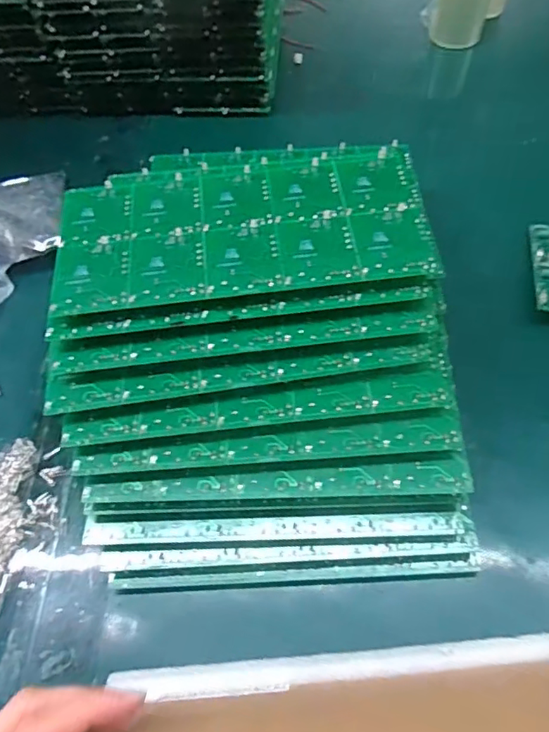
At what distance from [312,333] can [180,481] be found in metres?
0.12

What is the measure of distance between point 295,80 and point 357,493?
0.51 m

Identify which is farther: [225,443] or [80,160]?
[80,160]

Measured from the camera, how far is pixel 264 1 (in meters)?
0.49

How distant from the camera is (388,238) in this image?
1.080 ft

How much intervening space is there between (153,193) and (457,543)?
0.965ft

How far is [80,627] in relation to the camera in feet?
1.07

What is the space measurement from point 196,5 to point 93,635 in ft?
1.72

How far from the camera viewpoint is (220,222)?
0.34m

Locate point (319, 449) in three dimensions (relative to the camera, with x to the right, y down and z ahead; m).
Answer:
(0.026, 0.049, 0.316)

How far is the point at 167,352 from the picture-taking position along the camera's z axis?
12.57 inches

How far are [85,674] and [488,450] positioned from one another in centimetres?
28.9

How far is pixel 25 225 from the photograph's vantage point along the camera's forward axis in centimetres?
49.4

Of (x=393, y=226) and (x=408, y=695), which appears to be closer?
(x=408, y=695)

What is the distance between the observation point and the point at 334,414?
0.32 metres

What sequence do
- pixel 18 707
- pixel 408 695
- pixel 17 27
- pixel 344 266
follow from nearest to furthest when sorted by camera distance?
pixel 18 707
pixel 408 695
pixel 344 266
pixel 17 27

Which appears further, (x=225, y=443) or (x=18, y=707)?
(x=225, y=443)

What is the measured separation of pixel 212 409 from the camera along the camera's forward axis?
32.2cm

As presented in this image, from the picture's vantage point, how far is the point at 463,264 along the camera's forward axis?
46.1cm

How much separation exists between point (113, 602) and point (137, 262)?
20.9 cm

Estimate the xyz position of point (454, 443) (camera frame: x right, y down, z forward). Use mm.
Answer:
(104, 45, 315)

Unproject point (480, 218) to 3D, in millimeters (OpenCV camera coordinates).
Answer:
(189, -135, 497)

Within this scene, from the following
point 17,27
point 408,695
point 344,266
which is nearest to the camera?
point 408,695
